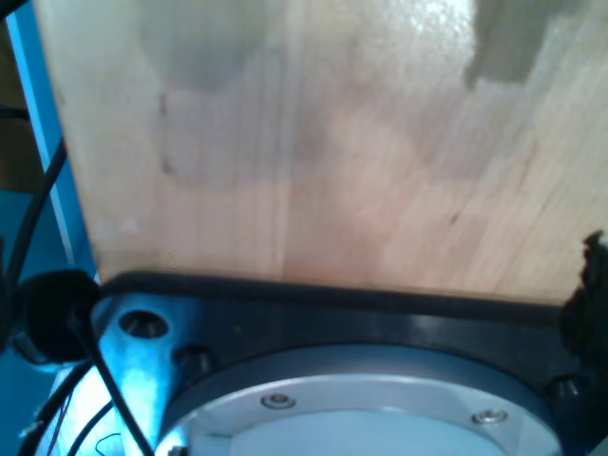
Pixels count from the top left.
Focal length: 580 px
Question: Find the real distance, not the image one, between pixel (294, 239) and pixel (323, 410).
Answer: ~50 mm.

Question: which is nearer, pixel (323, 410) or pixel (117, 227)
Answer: Pixel (117, 227).

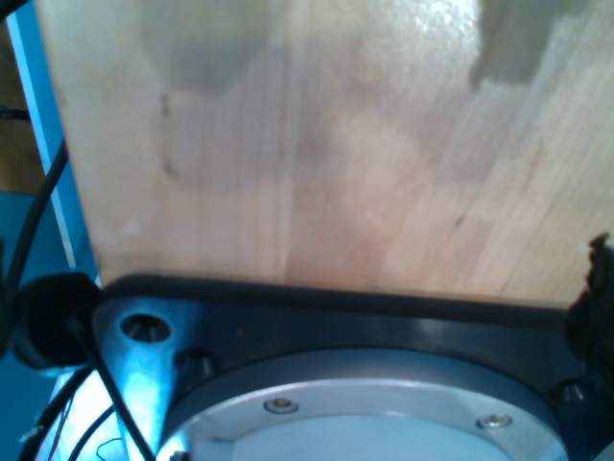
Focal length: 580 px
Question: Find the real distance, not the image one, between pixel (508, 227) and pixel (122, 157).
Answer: ~81 mm.

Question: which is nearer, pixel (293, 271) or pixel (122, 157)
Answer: Pixel (122, 157).

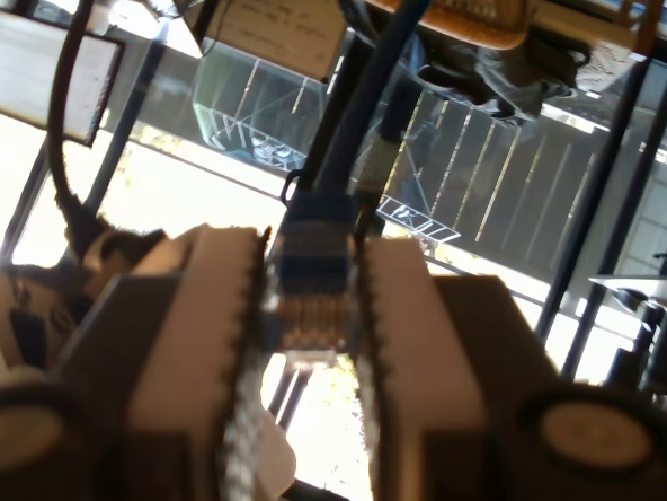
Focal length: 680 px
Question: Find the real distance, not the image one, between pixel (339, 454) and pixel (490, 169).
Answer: ~1521 mm.

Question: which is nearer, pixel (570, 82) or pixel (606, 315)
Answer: Pixel (570, 82).

